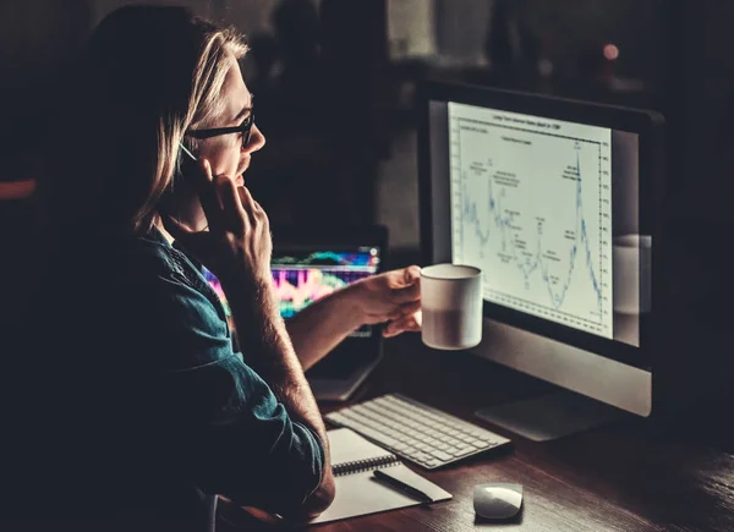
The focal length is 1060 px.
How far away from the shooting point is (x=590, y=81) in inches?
163

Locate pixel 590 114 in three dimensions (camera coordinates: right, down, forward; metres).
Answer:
(0.31, -0.21, 1.45)

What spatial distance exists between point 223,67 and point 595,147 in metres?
0.52

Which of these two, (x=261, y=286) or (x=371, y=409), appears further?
(x=371, y=409)

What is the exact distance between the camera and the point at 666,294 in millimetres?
1423

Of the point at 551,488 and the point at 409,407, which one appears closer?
the point at 551,488

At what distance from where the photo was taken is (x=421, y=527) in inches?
51.5

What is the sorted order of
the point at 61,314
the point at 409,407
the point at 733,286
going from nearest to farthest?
the point at 61,314 → the point at 409,407 → the point at 733,286

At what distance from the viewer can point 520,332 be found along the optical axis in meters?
1.66

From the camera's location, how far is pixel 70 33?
10.00 ft

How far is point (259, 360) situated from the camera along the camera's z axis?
1348mm

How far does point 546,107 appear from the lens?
152cm

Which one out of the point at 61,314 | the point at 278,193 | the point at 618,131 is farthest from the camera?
the point at 278,193

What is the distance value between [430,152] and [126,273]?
70 cm

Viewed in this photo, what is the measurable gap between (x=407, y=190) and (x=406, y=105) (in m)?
0.28

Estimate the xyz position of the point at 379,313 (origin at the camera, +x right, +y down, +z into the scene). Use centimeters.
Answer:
(2, 8, 174)

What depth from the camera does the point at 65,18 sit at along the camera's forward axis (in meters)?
3.03

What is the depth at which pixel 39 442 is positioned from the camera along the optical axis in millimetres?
1193

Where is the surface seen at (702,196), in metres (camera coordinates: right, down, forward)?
(1.05, -0.22, 3.33)

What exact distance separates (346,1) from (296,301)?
86 centimetres

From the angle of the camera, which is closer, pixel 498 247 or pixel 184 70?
pixel 184 70

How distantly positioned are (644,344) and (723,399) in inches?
9.9

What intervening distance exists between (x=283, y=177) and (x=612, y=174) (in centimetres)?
145
